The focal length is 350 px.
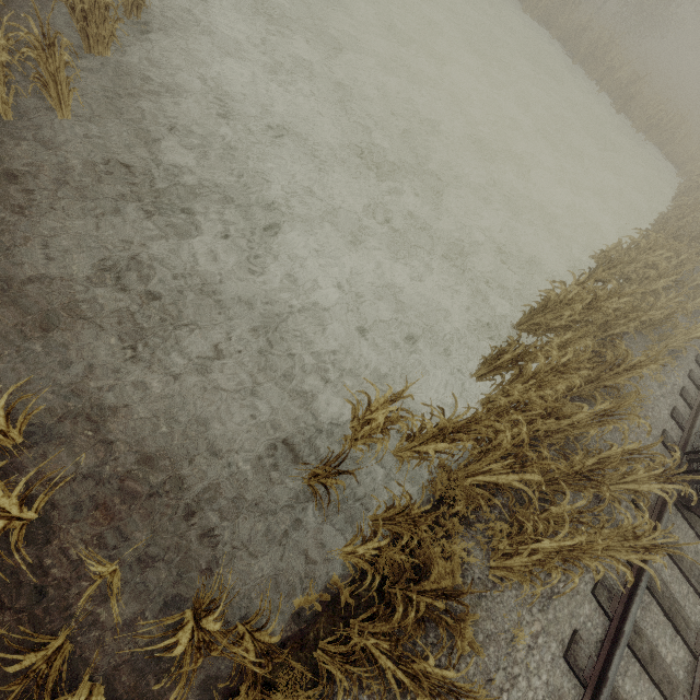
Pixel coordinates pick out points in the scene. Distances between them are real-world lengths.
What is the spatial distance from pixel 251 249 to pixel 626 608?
25.7ft

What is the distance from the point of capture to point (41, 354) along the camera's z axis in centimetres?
402

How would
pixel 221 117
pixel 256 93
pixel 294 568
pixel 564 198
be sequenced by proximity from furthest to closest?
pixel 564 198, pixel 256 93, pixel 221 117, pixel 294 568

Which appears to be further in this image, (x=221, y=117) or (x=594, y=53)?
(x=594, y=53)

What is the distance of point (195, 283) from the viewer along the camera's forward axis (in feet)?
17.1

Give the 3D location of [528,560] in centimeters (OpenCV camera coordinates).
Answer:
(215, 253, 421)

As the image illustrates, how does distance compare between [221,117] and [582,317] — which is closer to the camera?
[221,117]

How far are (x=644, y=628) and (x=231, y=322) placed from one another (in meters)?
7.62

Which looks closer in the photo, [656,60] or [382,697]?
[382,697]

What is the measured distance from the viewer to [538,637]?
4445mm

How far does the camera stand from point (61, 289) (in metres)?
4.39

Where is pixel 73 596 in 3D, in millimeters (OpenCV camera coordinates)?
(-2643, 2360, 3350)

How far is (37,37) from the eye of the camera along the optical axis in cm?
434

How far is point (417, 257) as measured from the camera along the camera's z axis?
7824 mm

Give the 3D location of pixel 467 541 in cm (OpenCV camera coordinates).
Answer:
(164, 268, 488)

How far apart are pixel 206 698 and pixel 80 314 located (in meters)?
4.44

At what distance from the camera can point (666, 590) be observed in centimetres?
559

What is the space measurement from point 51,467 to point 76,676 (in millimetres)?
1900

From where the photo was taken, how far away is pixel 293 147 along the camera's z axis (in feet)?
24.5

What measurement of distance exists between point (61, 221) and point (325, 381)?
4221 mm

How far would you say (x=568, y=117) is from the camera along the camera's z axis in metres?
17.7

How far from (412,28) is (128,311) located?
15.6 m

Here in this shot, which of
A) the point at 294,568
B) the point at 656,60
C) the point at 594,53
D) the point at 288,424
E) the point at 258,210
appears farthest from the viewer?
the point at 656,60
